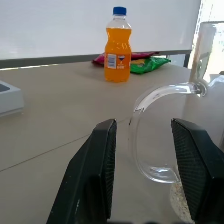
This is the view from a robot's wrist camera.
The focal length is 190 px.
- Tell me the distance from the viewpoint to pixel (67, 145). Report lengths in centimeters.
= 20.8
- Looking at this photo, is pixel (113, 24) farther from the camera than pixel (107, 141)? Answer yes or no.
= yes
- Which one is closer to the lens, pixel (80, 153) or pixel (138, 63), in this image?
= pixel (80, 153)
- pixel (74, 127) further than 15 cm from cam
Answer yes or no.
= yes
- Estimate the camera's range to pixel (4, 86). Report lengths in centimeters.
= 28.3
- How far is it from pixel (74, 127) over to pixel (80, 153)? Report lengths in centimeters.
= 17.8
